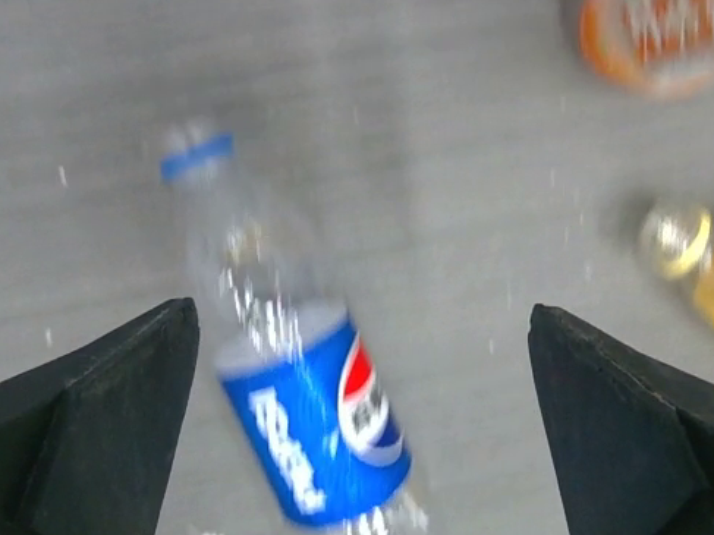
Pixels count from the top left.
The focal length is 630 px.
[request] Is the point at (620, 494) more remote from the camera than the point at (626, 47)? Reply YES or NO.
[reply] NO.
[request] Checking: how far is the point at (695, 267) from my camera right now? Roughly is fine.
[reply] Roughly 276 millimetres from the viewpoint.
[request] Which one is closer up, the point at (298, 189) or the point at (528, 525)?
[reply] The point at (298, 189) is nearer.
[request] What's the distance between the point at (298, 189) and the point at (626, 47)? Roughly is fine.
[reply] They're about 146 millimetres apart.
[request] The point at (691, 257) — depth? Roughly is fine.
[reply] It's roughly 266 millimetres from the lens.
[request] Please tell me the depth of the point at (453, 117) as seen from the camera. Roughly is fine.
[reply] About 282 millimetres.
